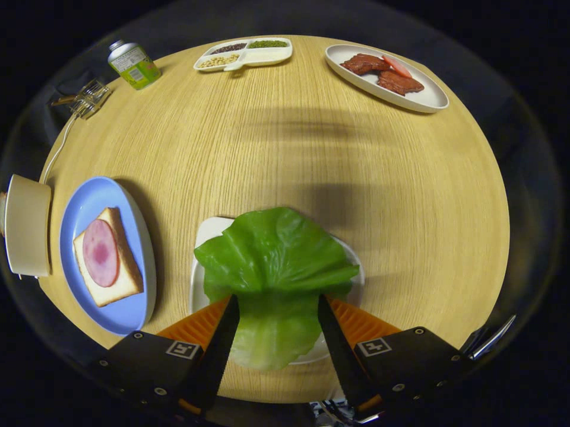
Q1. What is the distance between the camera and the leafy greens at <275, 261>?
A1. 13.9 centimeters

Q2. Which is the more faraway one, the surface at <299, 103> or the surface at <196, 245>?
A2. the surface at <299, 103>

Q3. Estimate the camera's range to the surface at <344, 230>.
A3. 16.3 centimeters

